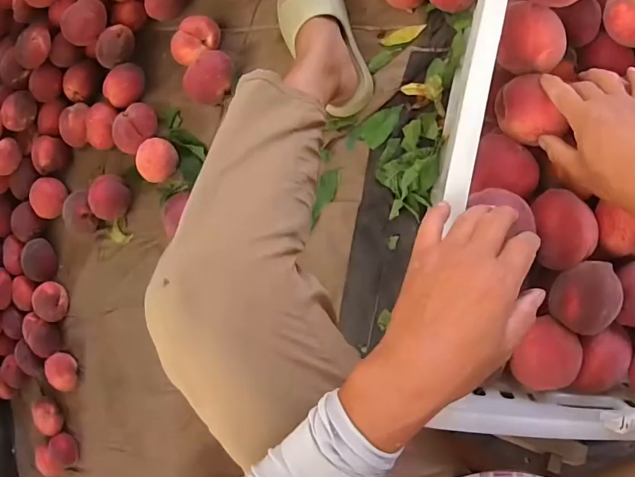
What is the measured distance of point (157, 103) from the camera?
0.703 meters

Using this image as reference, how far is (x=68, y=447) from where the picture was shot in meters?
0.786

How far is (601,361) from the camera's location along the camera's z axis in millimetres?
363

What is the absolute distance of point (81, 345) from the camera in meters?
0.756

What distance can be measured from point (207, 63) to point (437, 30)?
32.8cm

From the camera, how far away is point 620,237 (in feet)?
1.204

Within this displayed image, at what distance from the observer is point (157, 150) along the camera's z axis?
0.650 m

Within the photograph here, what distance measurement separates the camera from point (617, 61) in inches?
16.11

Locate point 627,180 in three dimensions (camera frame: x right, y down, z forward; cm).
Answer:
(21.7, -4.3, 27.9)

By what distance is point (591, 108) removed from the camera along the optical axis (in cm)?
30.4

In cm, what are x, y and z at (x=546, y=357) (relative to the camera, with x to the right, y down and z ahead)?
(18.8, 10.2, 35.3)

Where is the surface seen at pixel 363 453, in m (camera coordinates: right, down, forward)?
(0.020, 0.117, 0.239)

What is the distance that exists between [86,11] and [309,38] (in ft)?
1.198

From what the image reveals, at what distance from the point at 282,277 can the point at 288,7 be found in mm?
445

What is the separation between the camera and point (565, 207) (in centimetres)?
36.4
